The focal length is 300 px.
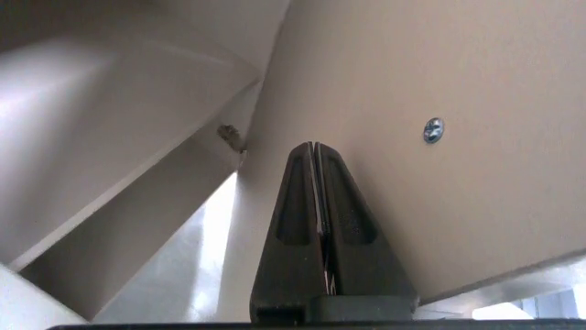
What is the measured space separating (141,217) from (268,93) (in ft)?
1.089

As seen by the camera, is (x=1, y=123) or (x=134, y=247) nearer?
(x=1, y=123)

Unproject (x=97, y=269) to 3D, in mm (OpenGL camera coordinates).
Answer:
(-318, -164, -481)

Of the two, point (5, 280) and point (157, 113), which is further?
point (157, 113)

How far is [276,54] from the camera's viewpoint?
442 mm

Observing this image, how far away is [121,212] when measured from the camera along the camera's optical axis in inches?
21.22

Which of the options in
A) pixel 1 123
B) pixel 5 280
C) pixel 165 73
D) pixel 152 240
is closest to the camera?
pixel 5 280

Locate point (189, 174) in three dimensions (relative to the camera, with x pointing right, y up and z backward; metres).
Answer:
(-0.216, -0.013, -0.623)

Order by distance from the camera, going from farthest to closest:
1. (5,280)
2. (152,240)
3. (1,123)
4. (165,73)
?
(152,240) → (165,73) → (1,123) → (5,280)

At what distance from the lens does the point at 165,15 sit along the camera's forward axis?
466 mm

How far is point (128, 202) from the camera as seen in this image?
21.73 inches

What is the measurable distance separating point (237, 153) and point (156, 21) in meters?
0.268

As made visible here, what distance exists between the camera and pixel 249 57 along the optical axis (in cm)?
46.6

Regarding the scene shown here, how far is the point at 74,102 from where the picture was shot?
0.332 metres

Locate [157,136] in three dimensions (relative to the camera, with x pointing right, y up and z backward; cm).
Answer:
(-15.9, 3.8, -34.9)

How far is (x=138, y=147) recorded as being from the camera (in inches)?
13.11

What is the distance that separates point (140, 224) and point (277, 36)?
1.330 ft

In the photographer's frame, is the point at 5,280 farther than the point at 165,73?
No

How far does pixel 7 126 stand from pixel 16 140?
1.9 cm

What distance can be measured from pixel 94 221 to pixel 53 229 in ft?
0.951

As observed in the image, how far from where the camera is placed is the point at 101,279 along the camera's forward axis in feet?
1.563

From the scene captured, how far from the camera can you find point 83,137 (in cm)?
31.5

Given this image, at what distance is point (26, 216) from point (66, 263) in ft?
0.876
